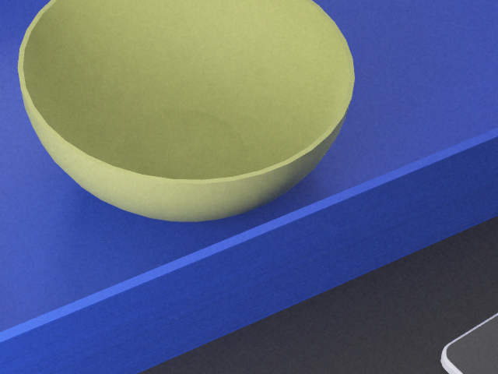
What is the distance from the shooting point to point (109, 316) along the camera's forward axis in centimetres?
88.0

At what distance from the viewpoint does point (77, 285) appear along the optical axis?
0.967 m

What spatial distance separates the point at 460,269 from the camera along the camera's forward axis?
99.9cm

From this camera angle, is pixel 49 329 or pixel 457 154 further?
pixel 457 154

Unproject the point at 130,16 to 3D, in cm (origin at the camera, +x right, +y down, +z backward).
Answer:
(-7.5, -10.8, -106.7)

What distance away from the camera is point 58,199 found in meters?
1.014

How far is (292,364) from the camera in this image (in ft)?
3.088

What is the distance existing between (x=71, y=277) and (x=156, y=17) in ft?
0.638

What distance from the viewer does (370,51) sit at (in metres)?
1.127

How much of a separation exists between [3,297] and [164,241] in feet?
0.335

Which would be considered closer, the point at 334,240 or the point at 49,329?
the point at 49,329

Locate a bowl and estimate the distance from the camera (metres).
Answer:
(186,99), 1.074 metres

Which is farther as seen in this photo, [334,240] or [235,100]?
[235,100]

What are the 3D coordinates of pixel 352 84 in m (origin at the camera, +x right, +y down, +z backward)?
(0.060, -0.060, -0.985)

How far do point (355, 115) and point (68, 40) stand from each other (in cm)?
19.1

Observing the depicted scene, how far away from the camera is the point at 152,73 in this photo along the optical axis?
107.5 cm

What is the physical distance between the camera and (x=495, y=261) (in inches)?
39.58

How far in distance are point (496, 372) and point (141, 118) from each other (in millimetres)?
281
